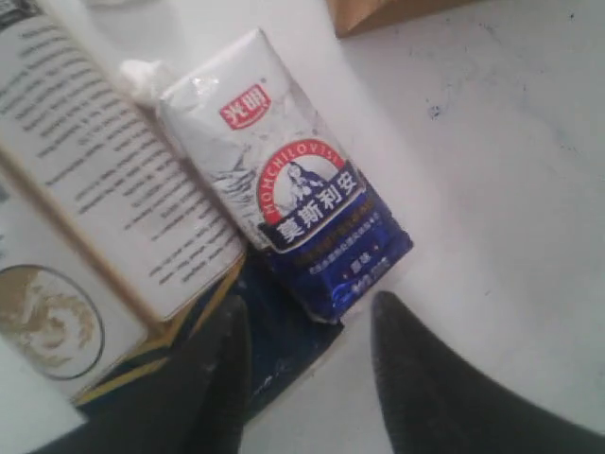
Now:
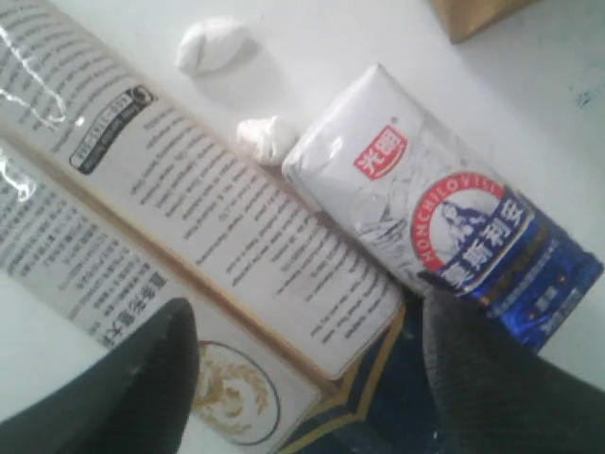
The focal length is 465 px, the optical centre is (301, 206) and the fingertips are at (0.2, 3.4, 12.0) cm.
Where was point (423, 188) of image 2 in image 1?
[276, 147]
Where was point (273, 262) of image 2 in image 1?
[126, 196]
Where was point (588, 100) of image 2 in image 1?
[438, 113]
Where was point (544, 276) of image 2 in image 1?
[362, 242]
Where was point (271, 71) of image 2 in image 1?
[169, 20]
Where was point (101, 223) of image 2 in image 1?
out of view
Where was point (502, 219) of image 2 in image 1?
[337, 187]
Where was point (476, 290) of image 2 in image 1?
[304, 246]
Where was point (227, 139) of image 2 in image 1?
[109, 73]
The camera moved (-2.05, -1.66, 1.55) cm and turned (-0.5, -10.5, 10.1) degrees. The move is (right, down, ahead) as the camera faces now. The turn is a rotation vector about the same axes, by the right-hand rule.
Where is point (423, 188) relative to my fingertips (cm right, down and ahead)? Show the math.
In image 1: (276, 147)
Lens distortion: small
Corrected for the turn = (276, 147) rotated by (0.5, 10.5, -10.1) degrees = (351, 140)
Disparity in x = 351 - 423 = -72 px
Pixels from centre = 351 - 301 = 50 px
Depth = (focal length * move right - pixels from centre * move ahead) / disparity = (465 * (-2.05) - 50 * 1.55) / (-72) = (-953.25 - 77.5) / (-72) = -1030.75 / (-72) = 14.3 cm
Right of the camera = (x - centre x) * depth / focal length = (423 - 301) * 14.3 / 465 = 3.8 cm
Down from the camera = (y - centre y) * depth / focal length = (188 - 206) * 14.3 / 465 = -0.6 cm
Offset = (right, down, depth) - fingertips = (3.8, -0.6, 14.3) - (0.2, 3.4, 12.0) = (3.6, -4.0, 2.3) cm
Between the fingers? no
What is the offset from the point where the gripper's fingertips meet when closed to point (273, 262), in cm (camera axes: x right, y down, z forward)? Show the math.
In image 1: (126, 196)
Lens distortion: small
Corrected for the turn = (126, 196) rotated by (0.5, 10.5, -10.1) degrees = (218, 215)
Disparity in x = 218 - 273 = -55 px
Pixels from centre = 218 - 301 = -83 px
Depth = (focal length * move right - pixels from centre * move ahead) / disparity = (465 * (-2.05) - (-83) * 1.55) / (-55) = (-953.25 - (-128.65)) / (-55) = -824.6 / (-55) = 15.0 cm
Right of the camera = (x - centre x) * depth / focal length = (273 - 301) * 15.0 / 465 = -0.9 cm
Down from the camera = (y - centre y) * depth / focal length = (262 - 206) * 15.0 / 465 = 1.8 cm
Offset = (right, down, depth) - fingertips = (-0.9, 1.8, 15.0) - (0.2, 3.4, 12.0) = (-1.1, -1.6, 3.0) cm
Between the fingers? no
